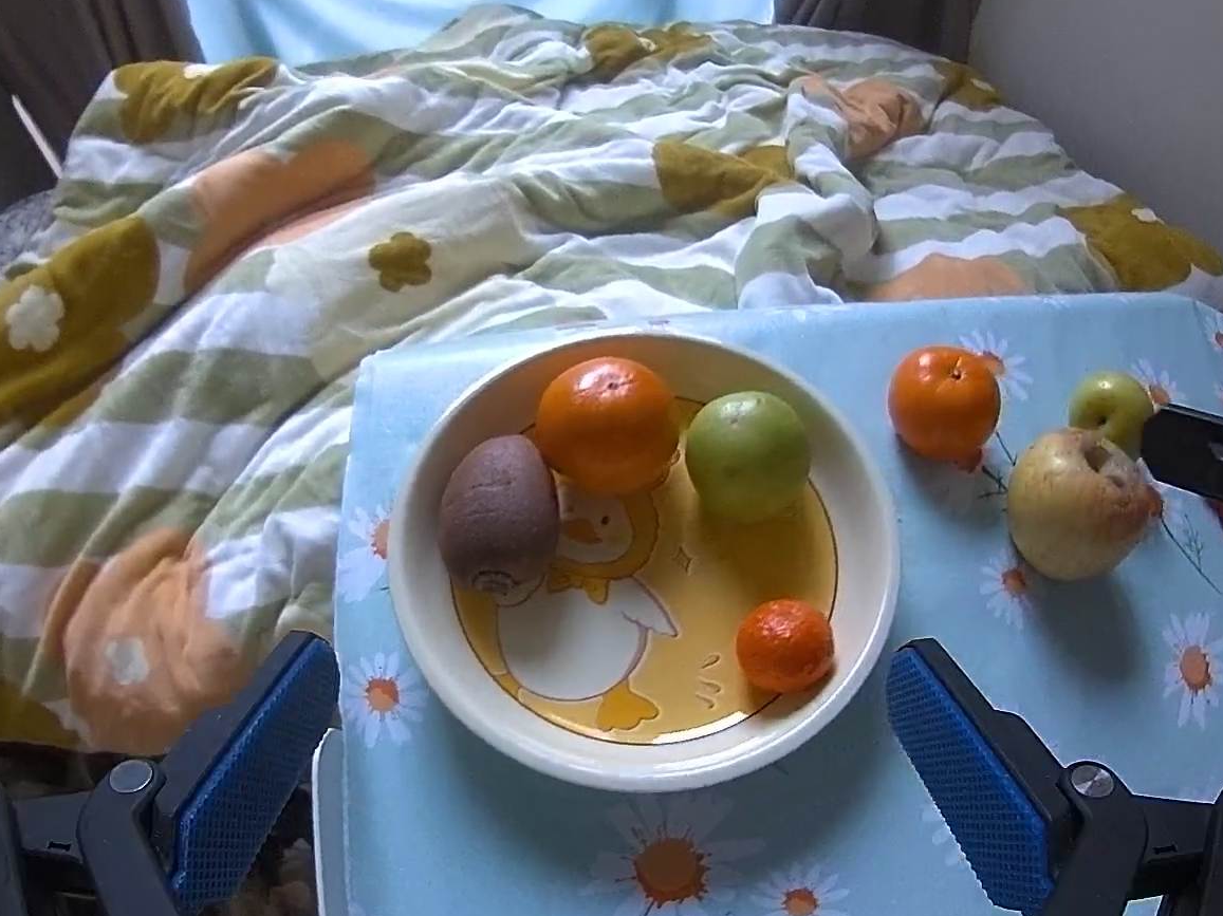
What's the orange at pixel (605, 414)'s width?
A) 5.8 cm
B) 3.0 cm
A
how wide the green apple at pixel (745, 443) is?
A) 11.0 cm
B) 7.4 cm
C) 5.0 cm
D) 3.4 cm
C
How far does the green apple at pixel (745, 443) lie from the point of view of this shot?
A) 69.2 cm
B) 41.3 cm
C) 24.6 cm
C
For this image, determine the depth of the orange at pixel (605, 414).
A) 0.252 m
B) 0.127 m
A
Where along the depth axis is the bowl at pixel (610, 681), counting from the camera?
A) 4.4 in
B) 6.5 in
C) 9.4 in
C
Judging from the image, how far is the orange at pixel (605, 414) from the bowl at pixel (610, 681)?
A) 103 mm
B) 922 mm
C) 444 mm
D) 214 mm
A
